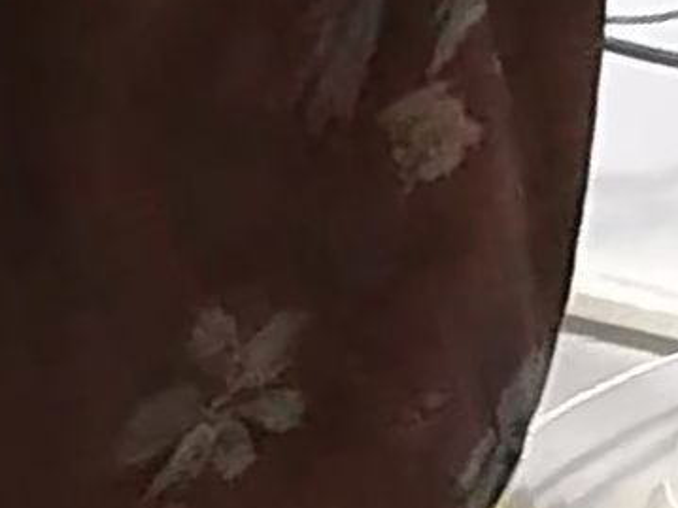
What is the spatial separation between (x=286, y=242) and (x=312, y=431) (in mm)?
32

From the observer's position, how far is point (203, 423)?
234mm

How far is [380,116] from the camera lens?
0.205 m

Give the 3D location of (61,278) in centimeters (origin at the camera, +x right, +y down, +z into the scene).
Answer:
(-3.8, 0.3, 20.9)

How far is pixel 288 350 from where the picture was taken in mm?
230

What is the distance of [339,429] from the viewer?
0.763ft

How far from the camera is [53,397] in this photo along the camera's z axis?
21.9cm

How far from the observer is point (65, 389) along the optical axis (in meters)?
0.219

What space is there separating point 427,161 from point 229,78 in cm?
2.9

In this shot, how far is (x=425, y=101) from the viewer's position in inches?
7.96

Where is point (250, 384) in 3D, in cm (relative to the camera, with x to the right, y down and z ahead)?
(-1.4, 2.0, 23.2)

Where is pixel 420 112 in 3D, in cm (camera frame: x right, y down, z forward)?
(1.1, -1.9, 20.3)

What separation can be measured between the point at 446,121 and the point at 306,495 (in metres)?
0.068

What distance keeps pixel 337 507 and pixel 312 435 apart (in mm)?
13

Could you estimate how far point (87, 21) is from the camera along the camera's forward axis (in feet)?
0.613

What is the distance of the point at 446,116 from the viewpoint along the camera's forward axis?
0.203m

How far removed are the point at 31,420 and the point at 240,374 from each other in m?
0.032
